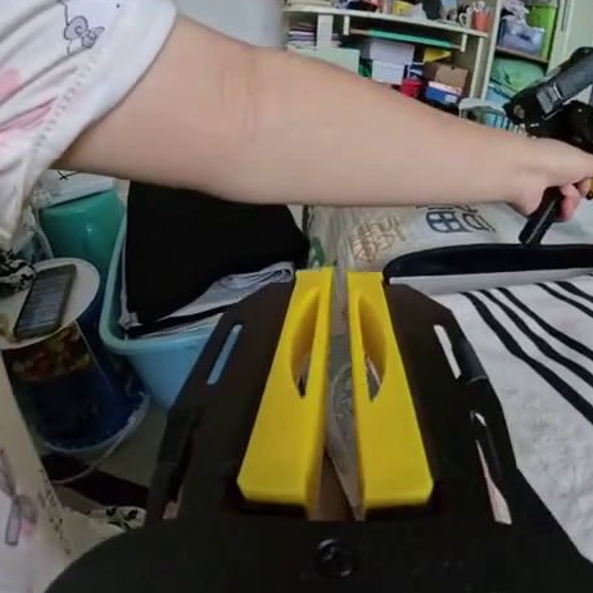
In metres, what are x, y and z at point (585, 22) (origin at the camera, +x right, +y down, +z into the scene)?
(2.496, -2.431, 1.956)

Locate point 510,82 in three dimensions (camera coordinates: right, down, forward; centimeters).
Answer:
(183.1, -187.1, 247.2)

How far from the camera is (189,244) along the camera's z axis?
2.484 feet

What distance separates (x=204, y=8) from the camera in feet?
8.85

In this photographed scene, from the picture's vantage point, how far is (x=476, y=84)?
2480 millimetres

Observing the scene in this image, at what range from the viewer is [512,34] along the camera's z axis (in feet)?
7.24

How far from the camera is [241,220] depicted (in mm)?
783

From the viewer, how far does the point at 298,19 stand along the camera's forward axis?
8.066 ft

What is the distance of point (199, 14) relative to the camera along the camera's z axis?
2672 millimetres

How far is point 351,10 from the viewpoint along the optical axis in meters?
2.20

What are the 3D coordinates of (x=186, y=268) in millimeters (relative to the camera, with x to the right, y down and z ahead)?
(-232, -57, 747)

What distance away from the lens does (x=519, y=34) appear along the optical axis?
219.7 centimetres
